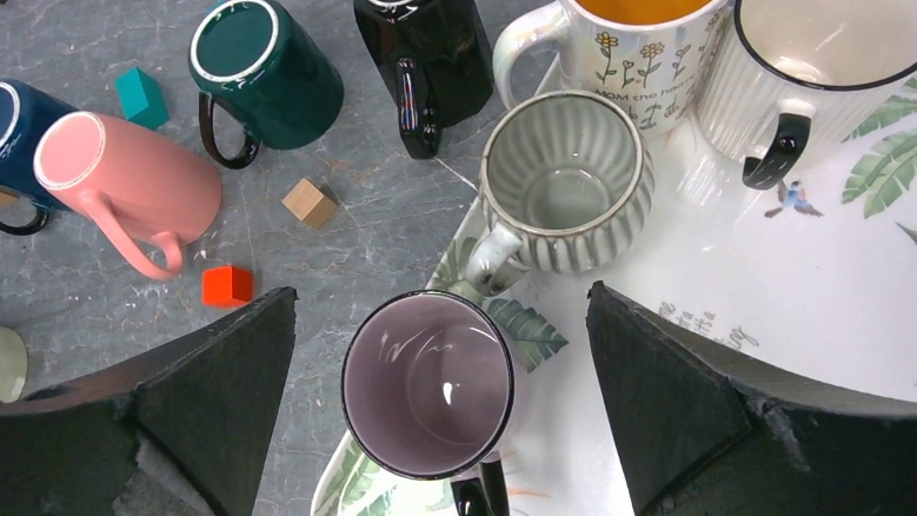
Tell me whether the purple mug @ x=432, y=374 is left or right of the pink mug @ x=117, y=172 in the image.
Right
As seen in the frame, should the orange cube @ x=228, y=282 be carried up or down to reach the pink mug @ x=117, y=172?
Up
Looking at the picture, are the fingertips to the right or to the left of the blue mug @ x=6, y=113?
Right
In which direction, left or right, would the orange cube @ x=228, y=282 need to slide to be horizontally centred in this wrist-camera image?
Right
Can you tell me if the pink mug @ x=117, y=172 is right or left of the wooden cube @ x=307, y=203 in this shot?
Left
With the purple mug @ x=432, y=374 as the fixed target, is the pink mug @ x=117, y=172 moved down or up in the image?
Down
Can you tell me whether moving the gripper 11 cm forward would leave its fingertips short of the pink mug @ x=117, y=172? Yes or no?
Yes
